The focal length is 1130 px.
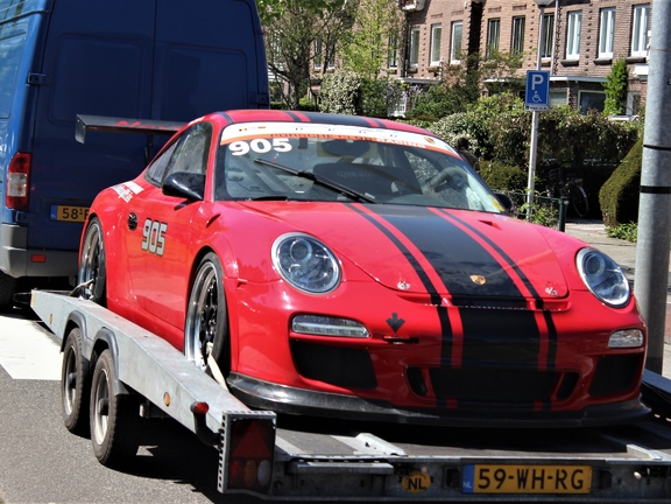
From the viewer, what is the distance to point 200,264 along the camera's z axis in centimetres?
525

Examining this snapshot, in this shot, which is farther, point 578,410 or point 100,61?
point 100,61

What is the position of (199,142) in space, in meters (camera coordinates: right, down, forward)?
(-0.76, -0.61, 6.34)

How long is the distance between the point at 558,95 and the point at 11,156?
34.3 m

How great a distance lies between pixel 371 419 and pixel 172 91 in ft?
19.2

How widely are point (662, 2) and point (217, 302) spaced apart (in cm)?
375

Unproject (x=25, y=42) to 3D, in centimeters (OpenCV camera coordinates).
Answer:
(-259, -174, 943)

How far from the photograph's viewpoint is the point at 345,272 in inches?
183

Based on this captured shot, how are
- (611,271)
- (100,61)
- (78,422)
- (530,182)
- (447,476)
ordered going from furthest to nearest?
(530,182) → (100,61) → (78,422) → (611,271) → (447,476)

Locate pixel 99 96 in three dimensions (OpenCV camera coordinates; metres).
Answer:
(-1.96, -1.30, 9.42)

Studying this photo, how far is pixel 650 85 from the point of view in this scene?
711cm

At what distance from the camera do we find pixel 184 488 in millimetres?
5270

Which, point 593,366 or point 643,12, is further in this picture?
point 643,12

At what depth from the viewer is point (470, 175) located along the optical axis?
6269 mm

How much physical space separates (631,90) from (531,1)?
5923 mm

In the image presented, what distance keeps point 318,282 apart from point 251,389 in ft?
1.67

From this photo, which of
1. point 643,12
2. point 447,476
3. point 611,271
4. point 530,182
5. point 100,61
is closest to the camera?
point 447,476

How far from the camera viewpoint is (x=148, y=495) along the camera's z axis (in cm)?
512

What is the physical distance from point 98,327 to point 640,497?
2.81 metres

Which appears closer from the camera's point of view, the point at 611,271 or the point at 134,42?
the point at 611,271

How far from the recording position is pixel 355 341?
174 inches

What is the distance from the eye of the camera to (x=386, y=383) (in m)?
4.46

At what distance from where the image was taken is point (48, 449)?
231 inches
